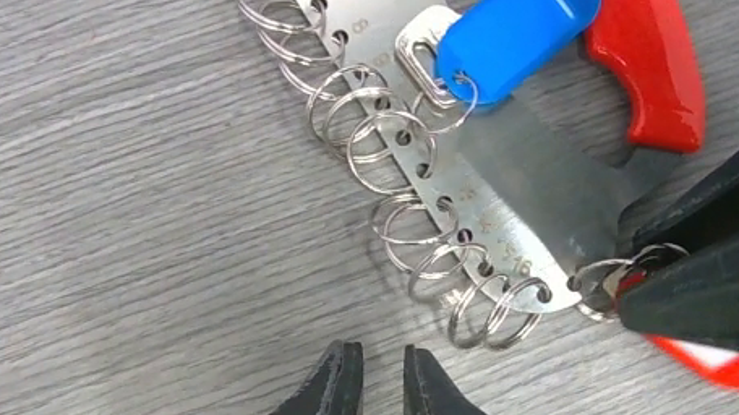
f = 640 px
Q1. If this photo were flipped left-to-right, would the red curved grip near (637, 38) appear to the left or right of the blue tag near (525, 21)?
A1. Left

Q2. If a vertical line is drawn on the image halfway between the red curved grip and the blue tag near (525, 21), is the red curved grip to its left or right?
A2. Right

